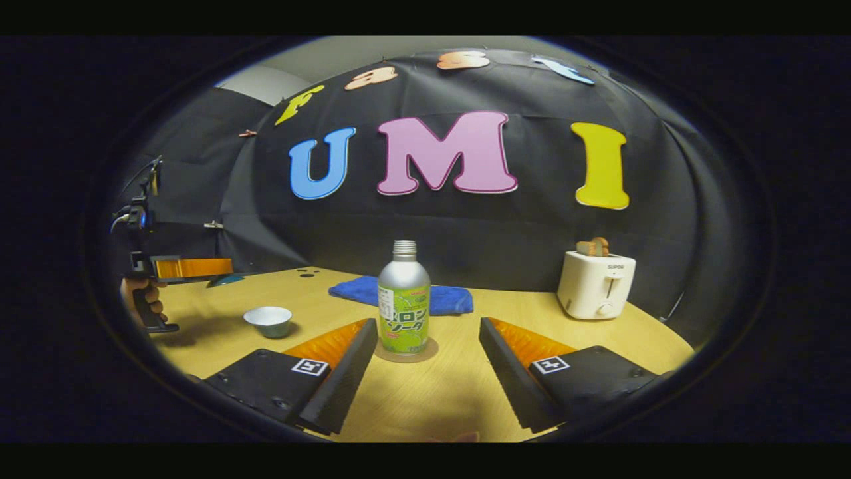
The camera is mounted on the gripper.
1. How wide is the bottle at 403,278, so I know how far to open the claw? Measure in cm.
6.3 cm
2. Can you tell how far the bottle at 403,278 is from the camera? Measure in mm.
243 mm
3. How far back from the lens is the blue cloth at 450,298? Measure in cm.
48.0 cm
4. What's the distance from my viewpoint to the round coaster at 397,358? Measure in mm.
263 mm
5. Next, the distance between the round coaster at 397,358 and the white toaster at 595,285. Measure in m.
0.385 m
